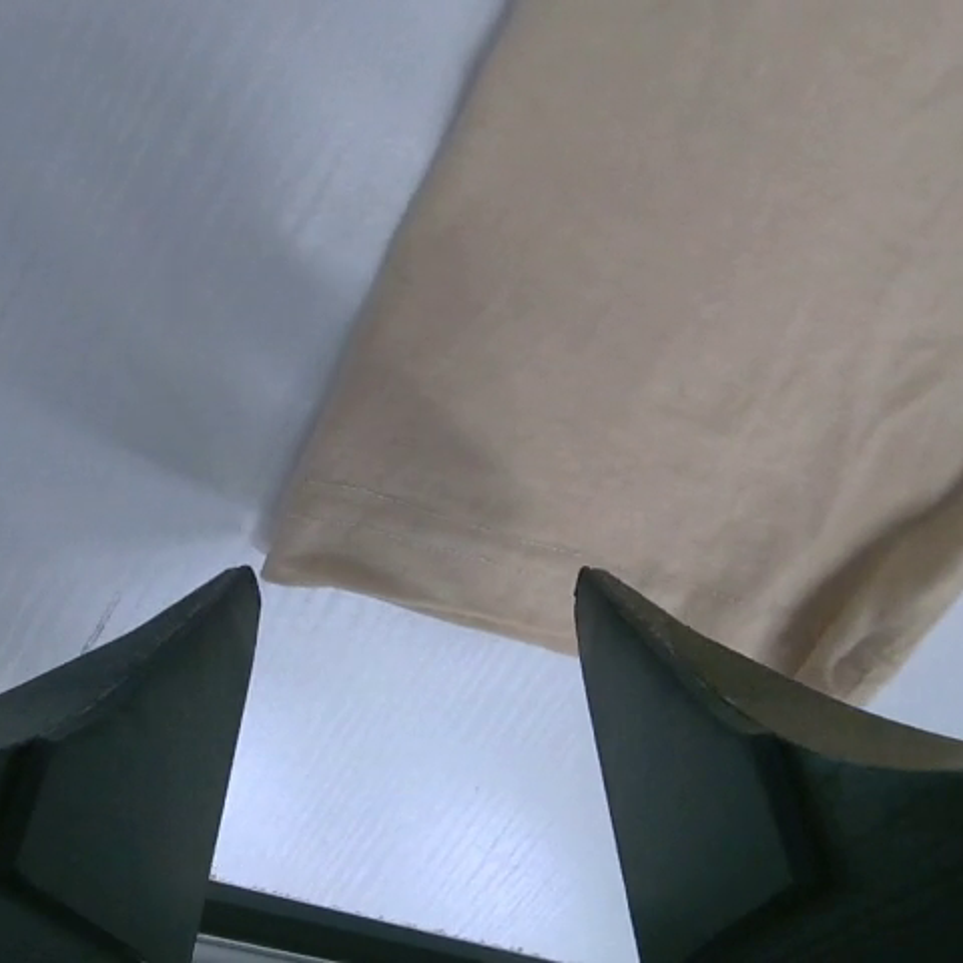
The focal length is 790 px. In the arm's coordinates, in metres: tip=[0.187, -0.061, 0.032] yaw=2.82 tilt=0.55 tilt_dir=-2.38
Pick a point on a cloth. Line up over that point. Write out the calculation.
Cloth: at (709, 336)
Going straight down, the gripper lands at: (384, 529)
Gap right in the picture ≈ 0.075 m
Gap up in the picture ≈ 0.039 m
Picture right, in the arm's axes = (cos(yaw), sin(yaw)) = (cos(2.82), sin(2.82)) = (-0.949, 0.316)
Picture up, in the arm's axes = (-sin(yaw), cos(yaw)) = (-0.316, -0.949)
Move = gap right × picture right + gap up × picture up = 0.075 × (-0.949, 0.316) + 0.039 × (-0.316, -0.949) = (-0.083, -0.013) m
Goal = tip + move = (0.187, -0.061) + (-0.083, -0.013) = (0.104, -0.074) m
Length of the move = √((-0.083)² + (-0.013)²) = 0.084 m
Already lined up (within 0.02 m)? 0.084 ≥ 0.02, so no
